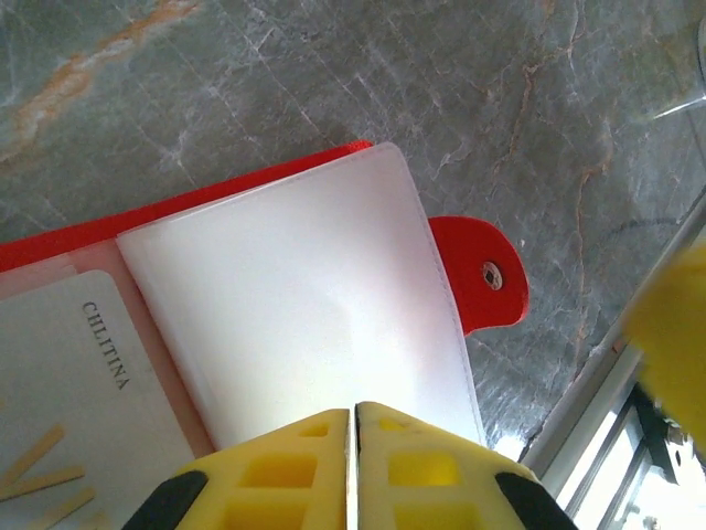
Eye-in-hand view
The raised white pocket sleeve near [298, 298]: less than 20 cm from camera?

Yes

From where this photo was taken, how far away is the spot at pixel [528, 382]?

18.6 cm

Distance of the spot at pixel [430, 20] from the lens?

16.2 cm

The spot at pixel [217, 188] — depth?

10.9 cm

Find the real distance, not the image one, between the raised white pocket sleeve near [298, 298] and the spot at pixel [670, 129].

33.6 cm

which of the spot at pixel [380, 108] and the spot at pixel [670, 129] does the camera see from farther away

The spot at pixel [670, 129]

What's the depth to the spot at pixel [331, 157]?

12.8 cm

